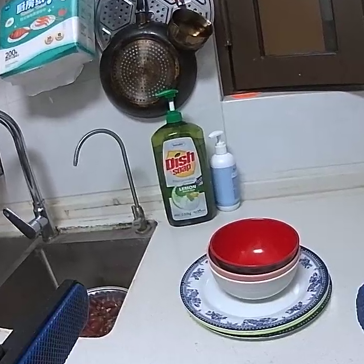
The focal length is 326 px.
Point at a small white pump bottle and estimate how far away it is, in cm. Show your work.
Position in the image: (225, 174)
Edge pixels: (218, 131), (229, 211)
Apparent span = √((229 - 218)² + (211 - 131)²) = 81 px
Real span ≈ 17.6 cm
Depth = focal length × real span / apparent span = 326 × 17.6 / 81 = 70.8 cm
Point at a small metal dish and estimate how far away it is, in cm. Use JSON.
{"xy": [106, 312], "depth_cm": 62.7}
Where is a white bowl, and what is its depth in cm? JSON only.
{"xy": [253, 288], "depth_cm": 38.0}
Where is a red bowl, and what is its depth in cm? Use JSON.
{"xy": [254, 245], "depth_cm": 45.2}
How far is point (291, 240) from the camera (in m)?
0.420
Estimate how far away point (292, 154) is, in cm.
74.2
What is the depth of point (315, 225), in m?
0.608
